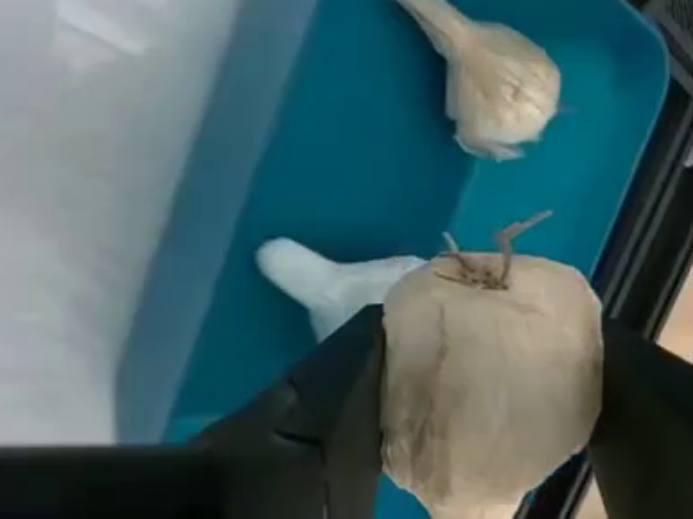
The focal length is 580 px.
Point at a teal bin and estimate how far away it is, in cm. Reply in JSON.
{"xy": [329, 164], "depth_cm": 20.0}
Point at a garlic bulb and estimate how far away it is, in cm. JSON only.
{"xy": [500, 69], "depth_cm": 18.7}
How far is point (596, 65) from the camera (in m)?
0.197
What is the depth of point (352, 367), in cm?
7.7
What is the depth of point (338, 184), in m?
0.204
